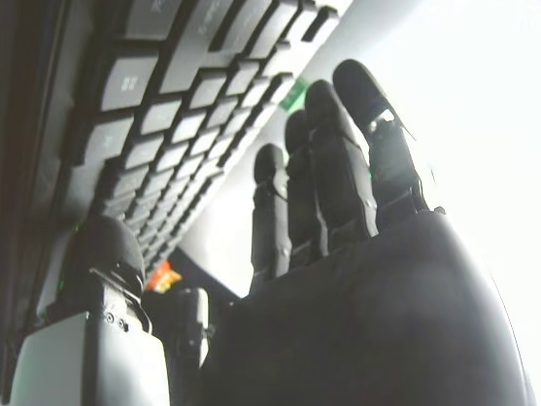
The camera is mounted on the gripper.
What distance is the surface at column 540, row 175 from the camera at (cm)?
38.6 cm.
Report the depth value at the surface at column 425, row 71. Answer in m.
0.382 m.
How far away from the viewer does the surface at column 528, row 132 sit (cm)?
37.1 cm.
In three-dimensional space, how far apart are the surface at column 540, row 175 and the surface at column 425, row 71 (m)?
0.198 m.
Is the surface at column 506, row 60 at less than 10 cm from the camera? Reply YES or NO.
NO.
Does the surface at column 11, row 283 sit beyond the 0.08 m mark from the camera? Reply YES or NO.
YES.
